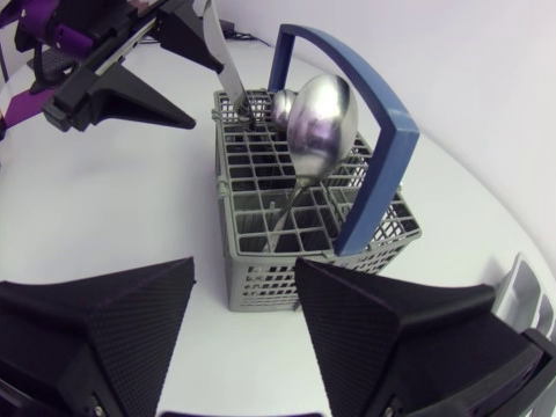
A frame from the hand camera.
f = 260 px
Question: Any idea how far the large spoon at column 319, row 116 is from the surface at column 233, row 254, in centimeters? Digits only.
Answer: 9.4

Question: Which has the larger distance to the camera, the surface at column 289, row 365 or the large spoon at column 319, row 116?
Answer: surface at column 289, row 365

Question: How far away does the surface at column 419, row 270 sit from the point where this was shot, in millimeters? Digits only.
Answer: 312

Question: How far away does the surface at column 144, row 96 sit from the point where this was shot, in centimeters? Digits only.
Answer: 14.7

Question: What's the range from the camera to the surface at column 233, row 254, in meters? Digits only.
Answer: 0.155

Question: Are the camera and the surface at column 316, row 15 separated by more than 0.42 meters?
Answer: yes

